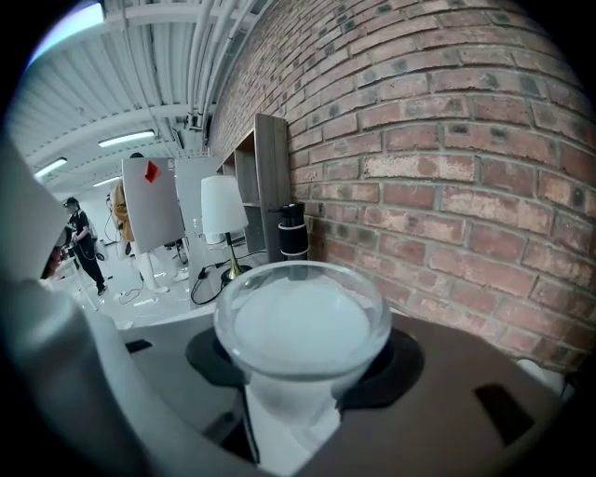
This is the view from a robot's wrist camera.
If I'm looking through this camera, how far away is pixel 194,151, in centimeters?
About 299.4 centimeters.
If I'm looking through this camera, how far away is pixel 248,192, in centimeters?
About 67.3 centimeters.
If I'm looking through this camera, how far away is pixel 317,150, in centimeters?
About 39.4 centimeters.
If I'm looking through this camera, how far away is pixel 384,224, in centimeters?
About 29.6 centimeters.
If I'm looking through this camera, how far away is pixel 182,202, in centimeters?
About 120.0 centimeters.
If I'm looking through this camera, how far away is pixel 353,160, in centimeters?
About 31.5 centimeters.
